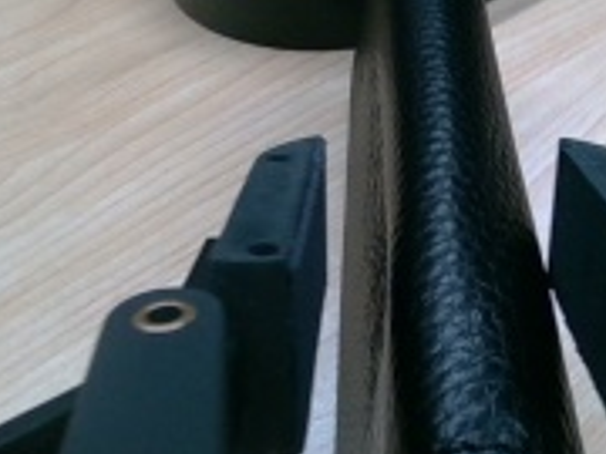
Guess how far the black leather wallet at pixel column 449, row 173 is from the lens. It's roughly 9.8 cm from the lens.
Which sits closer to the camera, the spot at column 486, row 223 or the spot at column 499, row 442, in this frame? Pretty sure it's the spot at column 499, row 442.
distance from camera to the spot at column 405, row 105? The depth is 12.2 cm.
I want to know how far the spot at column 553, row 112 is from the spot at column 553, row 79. approx 2.0 cm
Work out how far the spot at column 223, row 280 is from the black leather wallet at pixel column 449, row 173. roughly 3.8 cm
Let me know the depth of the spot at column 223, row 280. Maybe 7.7 cm.
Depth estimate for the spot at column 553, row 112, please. Maybe 24.3 cm.
